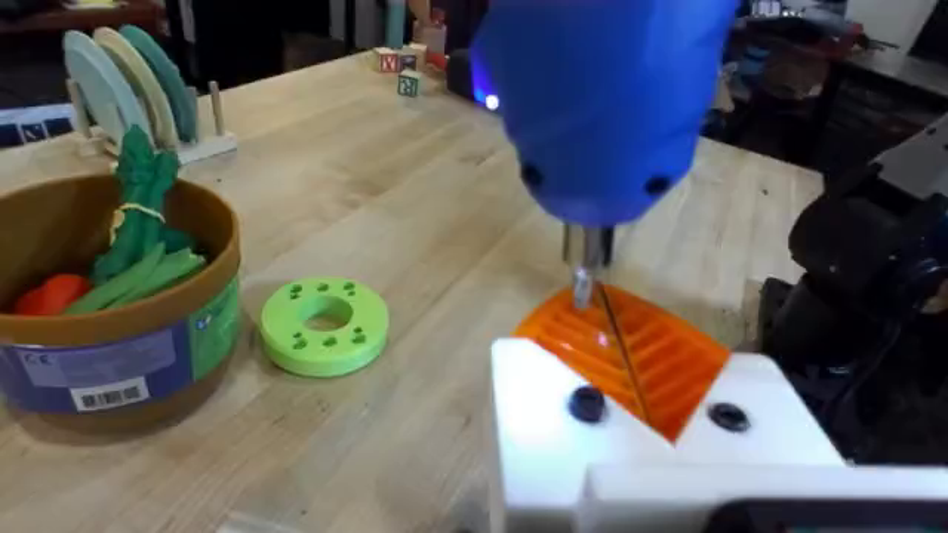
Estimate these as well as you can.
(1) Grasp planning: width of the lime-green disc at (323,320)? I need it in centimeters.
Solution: roughly 8 cm
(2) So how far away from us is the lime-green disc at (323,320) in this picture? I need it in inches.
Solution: It's roughly 16 in from the lens.
